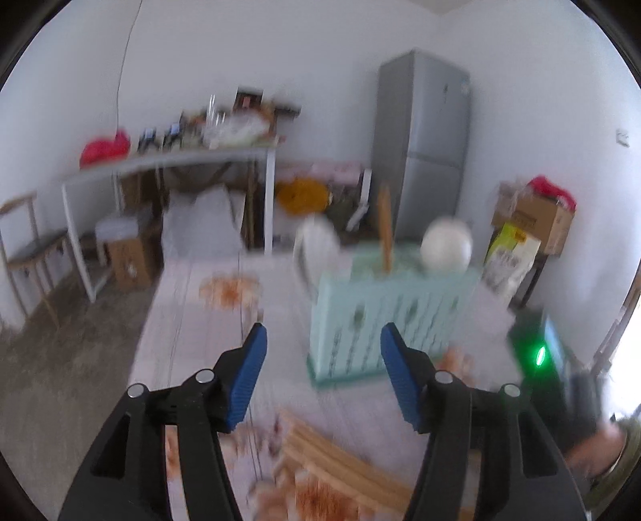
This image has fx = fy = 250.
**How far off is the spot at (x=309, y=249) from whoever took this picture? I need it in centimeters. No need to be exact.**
21

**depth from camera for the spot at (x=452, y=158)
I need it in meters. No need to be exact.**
1.68

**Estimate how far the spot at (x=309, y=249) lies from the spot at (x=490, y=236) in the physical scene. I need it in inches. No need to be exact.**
77

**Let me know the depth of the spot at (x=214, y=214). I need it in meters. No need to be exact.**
1.35

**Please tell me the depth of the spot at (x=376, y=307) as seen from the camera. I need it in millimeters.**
216

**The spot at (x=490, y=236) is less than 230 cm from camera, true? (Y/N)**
Y

